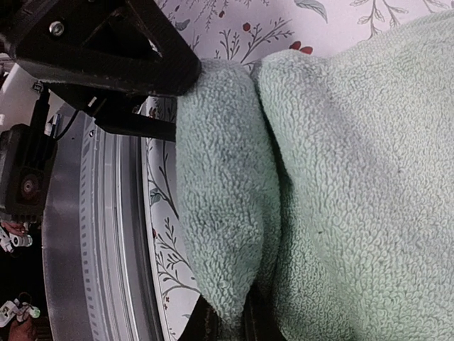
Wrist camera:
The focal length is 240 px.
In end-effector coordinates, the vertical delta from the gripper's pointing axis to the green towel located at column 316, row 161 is 2.3 in up.
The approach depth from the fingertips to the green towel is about 0.2 in.
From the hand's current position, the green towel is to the right.
